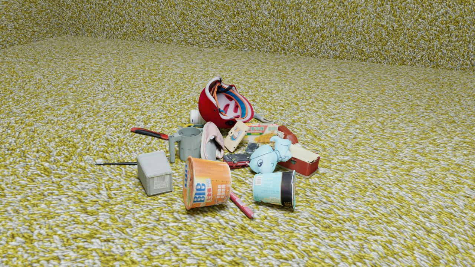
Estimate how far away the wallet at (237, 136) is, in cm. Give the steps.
Opposite edges: (244, 123), (226, 148)
Physical span parallel to the image plane ≈ 11.8 cm
Span in the image = √((244 − 226)² + (148 − 123)²) = 31 px
Focal length ≈ 340 px
Distance = focal length × physical span ÷ span in the image = 340 × 11.8 ÷ 31 = 129.4 cm
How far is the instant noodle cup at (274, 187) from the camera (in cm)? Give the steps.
Opposite edges: (252, 189), (295, 189)
Physical span parallel to the image plane ≈ 12.5 cm
Span in the image = 295 − 252 = 43 px
Distance = focal length × physical span ÷ span in the image = 340 × 12.5 ÷ 43 = 98.8 cm
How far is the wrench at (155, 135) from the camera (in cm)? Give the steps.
Opposite edges: (130, 128), (180, 140)
Physical span parallel to the image plane ≈ 20.6 cm
Span in the image = √((180 − 130)² + (140 − 128)²) = 51 px
Distance = focal length × physical span ÷ span in the image = 340 × 20.6 ÷ 51 = 137.3 cm
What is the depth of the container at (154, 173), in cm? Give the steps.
Opposite edges: (151, 152), (159, 193)
Physical span parallel to the image plane ≈ 13.1 cm
Span in the image = √((159 − 151)² + (193 − 152)²) = 42 px
Distance = focal length × physical span ÷ span in the image = 340 × 13.1 ÷ 42 = 106.0 cm
